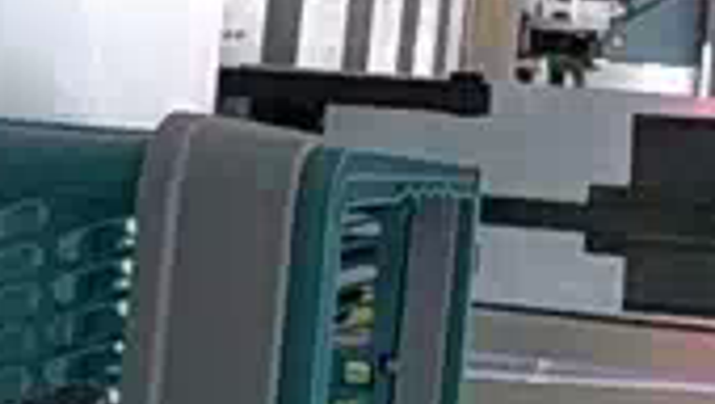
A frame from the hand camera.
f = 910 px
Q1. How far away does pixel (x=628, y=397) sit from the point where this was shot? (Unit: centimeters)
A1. 220.9 centimeters

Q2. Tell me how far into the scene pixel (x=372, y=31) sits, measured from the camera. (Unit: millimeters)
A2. 4322 millimeters

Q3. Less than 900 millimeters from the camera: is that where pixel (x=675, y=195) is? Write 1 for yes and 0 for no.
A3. 0

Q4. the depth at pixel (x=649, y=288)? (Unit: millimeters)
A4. 1516 millimeters

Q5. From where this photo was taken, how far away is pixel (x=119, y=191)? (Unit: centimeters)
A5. 27.8 centimeters

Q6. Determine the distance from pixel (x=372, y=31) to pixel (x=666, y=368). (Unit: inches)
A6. 100.5 inches

